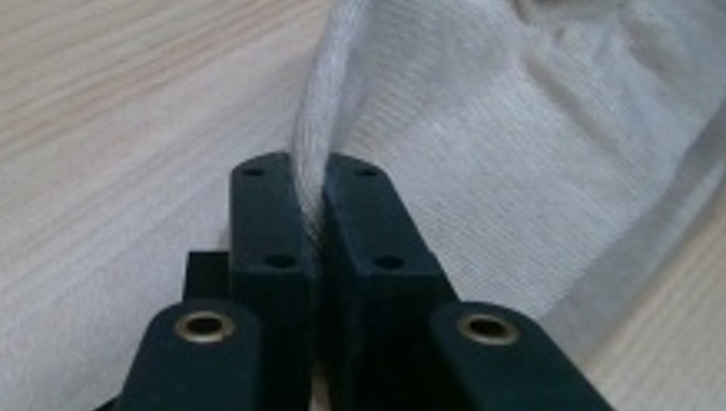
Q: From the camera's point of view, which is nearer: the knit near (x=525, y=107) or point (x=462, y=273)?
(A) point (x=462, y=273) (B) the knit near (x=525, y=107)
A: A
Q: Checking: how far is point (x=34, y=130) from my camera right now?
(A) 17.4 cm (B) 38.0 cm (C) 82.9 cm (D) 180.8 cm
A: A
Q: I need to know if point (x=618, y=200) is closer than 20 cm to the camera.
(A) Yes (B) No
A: A
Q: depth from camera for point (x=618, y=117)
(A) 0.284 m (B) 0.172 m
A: B
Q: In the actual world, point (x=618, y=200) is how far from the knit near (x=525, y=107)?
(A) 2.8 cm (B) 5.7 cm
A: A
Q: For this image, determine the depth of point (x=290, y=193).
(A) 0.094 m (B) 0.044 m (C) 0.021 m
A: A
